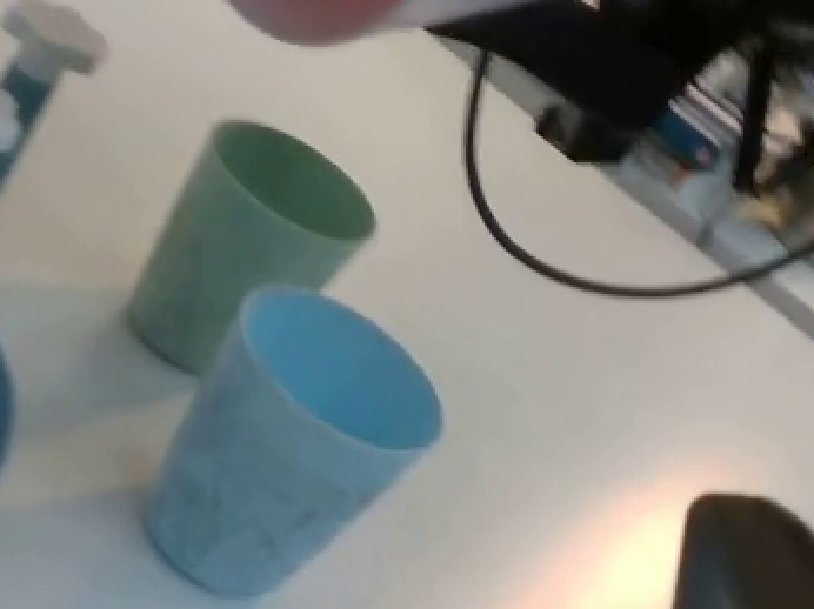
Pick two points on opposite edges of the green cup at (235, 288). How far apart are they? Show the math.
True span ≈ 10.6 cm
Edge pixels: (191, 373), (310, 148)
Apparent span = √((310 - 191)² + (373 - 148)²) = 255 px
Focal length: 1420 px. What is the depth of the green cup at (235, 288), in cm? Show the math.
Depth = focal length · true span / apparent span = 1420 · 10.6 / 255 = 59.0 cm
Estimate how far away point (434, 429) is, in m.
0.482
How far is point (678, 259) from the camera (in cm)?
112.0
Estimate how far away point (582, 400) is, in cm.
79.3
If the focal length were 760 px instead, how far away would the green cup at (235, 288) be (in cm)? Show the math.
Depth = focal length · true span / apparent span = 760 · 10.6 / 255 = 31.6 cm
